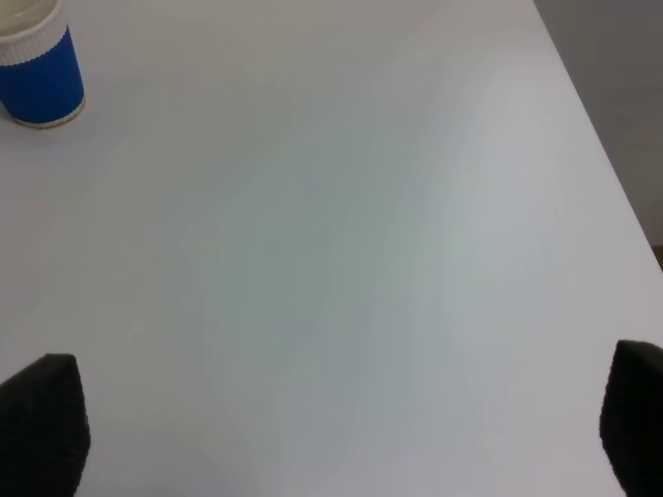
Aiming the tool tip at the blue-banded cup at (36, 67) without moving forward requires 19.7 cm to the left and 2.8 cm up.
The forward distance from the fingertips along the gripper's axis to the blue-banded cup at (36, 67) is 33.5 cm.
